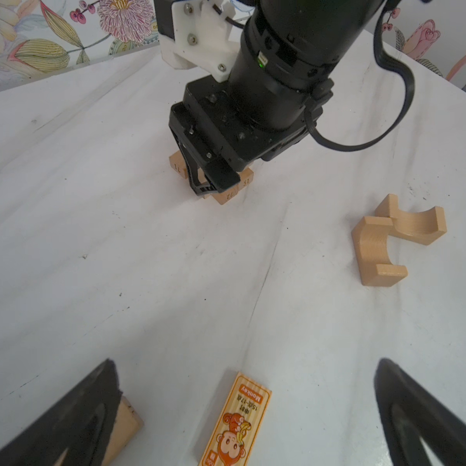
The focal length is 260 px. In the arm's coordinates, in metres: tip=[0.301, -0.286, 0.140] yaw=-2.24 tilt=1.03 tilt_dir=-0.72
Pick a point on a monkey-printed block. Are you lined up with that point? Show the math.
Monkey-printed block: at (237, 428)
Going straight down, the gripper lands at: (231, 391)
Offset right in the picture ≈ 0.005 m
Offset up in the picture ≈ -0.020 m
Picture right, in the arm's axes = (cos(yaw), sin(yaw)) = (cos(-2.24), sin(-2.24)) = (-0.620, -0.784)
Picture up, in the arm's axes = (-sin(yaw), cos(yaw)) = (0.784, -0.620)
Move = offset right × picture right + offset up × picture up = 0.005 × (-0.620, -0.784) + (-0.020) × (0.784, -0.620) = (-0.019, 0.008) m
New position = tip + move = (0.301, -0.286) + (-0.019, 0.008) = (0.282, -0.278) m
Length of the move = √((-0.019)² + 0.008²) = 0.021 m
Lined up (within 0.02 m)? 0.021 ≥ 0.02, so no
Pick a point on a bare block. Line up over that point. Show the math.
Bare block: at (420, 227)
Going straight down, the gripper lands at: (231, 391)
Offset right in the picture ≈ 0.201 m
Offset up in the picture ≈ 0.141 m
Picture right, in the arm's axes = (cos(yaw), sin(yaw)) = (cos(-2.24), sin(-2.24)) = (-0.620, -0.784)
Picture up, in the arm's axes = (-sin(yaw), cos(yaw)) = (0.784, -0.620)
Move = offset right × picture right + offset up × picture up = 0.201 × (-0.620, -0.784) + 0.141 × (0.784, -0.620) = (-0.014, -0.245) m
New position = tip + move = (0.301, -0.286) + (-0.014, -0.245) = (0.287, -0.531) m
Length of the move = √((-0.014)² + (-0.245)²) = 0.245 m
Lined up before moving (within 0.02 m)? 0.245 ≥ 0.02, so no
